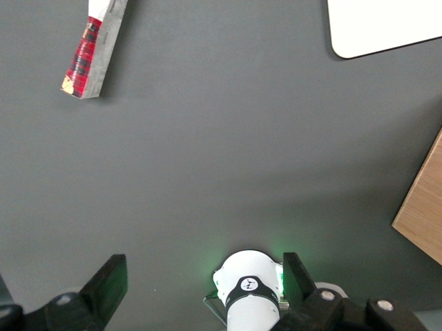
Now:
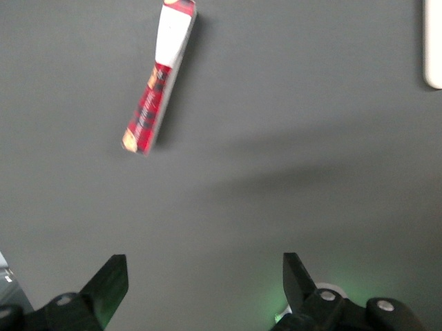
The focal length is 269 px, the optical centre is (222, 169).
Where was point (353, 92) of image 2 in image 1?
[270, 57]
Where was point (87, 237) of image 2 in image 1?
[39, 183]
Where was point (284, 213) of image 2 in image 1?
[214, 169]
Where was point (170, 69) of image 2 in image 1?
[100, 22]
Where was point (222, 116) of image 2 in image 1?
[156, 74]
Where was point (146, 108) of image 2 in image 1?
[80, 55]
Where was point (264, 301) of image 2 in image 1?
[200, 256]
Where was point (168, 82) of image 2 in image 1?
[100, 34]
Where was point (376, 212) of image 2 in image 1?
[298, 172]
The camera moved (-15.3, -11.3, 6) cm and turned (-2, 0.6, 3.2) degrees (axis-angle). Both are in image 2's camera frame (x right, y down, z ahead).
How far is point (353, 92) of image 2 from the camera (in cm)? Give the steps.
Match in image 1: (270, 57)
Lens distortion: small
With the camera's turn undone = (270, 57) rotated by (2, -0.6, -3.2) degrees = (261, 44)
Disparity in x = 261 - 353 = -92 px
Pixels from centre = 261 - 222 = 39 px
Depth = (focal length * move right - pixels from centre * move ahead) / disparity = (269 * (-15.3) - 39 * 6) / (-92) = (-4115.7 - 234) / (-92) = -4349.7 / (-92) = 47.3 cm
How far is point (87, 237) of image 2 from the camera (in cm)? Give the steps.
Match in image 1: (39, 183)
Lens distortion: small
With the camera's turn undone = (39, 183) rotated by (2, -0.6, -3.2) degrees = (36, 184)
Disparity in y = 184 - 237 = -53 px
Pixels from centre = 184 - 169 = 15 px
Depth = (focal length * move down - pixels from centre * move ahead) / disparity = (269 * (-11.3) - 15 * 6) / (-53) = (-3039.7 - 90) / (-53) = -3129.7 / (-53) = 59.1 cm
